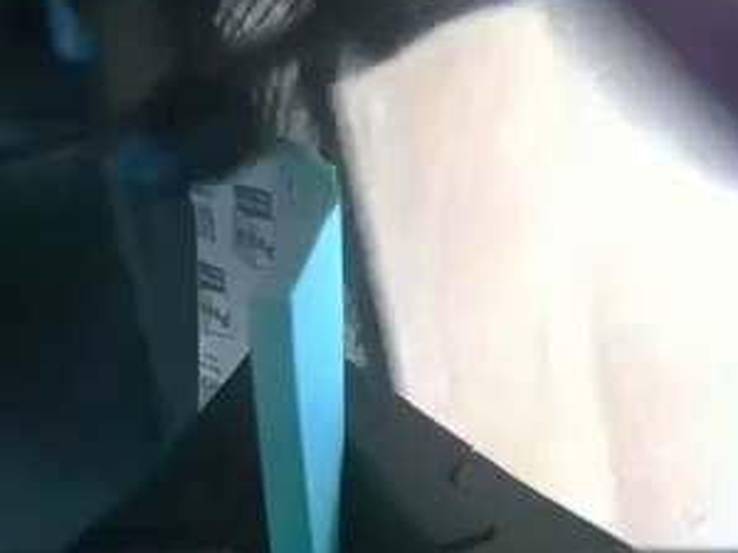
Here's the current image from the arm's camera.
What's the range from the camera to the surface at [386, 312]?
6.9in.
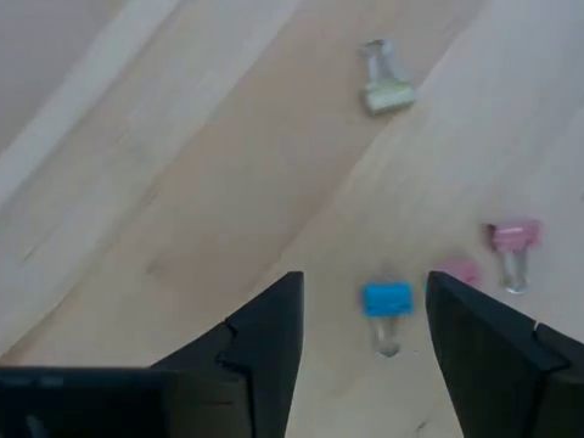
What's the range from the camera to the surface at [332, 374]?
5.2in.
